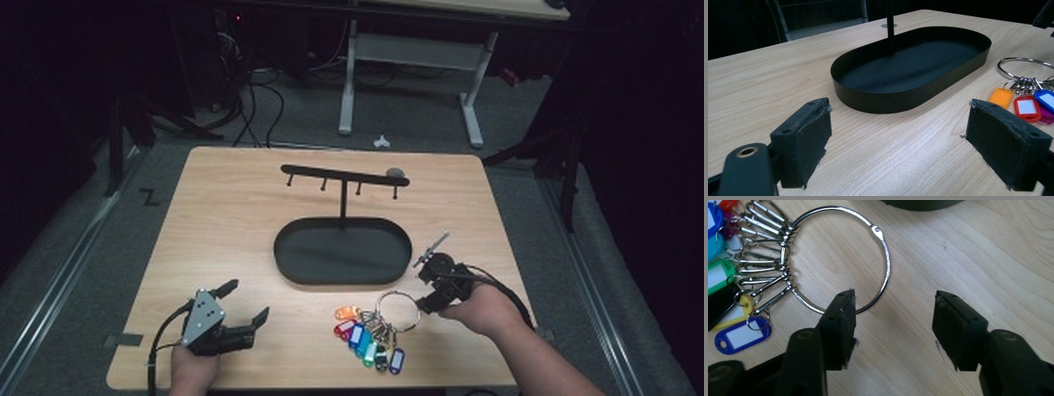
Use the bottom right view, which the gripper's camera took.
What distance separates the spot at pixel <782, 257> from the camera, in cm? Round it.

14 cm.

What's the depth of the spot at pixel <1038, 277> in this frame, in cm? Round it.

16 cm.

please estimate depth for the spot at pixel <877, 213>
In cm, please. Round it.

15 cm.

